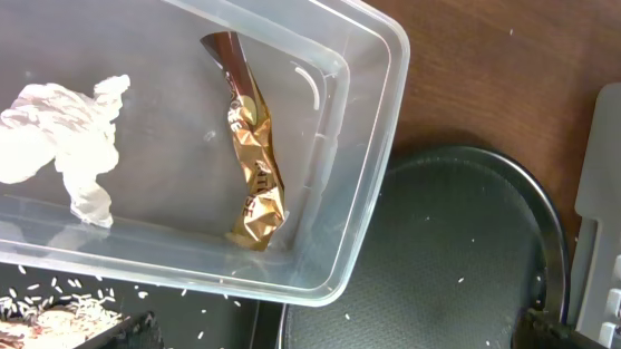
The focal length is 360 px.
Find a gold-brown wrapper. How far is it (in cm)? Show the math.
Position in the image: (255, 167)
Edge pixels: (232, 31), (260, 250)
Span in the image = sqrt((260 - 232)^2 + (250 - 31)^2) = 221 px
Real span: about 15.9 cm
Depth = focal length * real span / span in the image = 360 * 15.9 / 221 = 25.9 cm
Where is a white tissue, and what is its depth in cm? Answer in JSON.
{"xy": [55, 141], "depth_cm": 21.2}
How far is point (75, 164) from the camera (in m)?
0.223
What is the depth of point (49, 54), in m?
0.243
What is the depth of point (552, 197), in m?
0.445
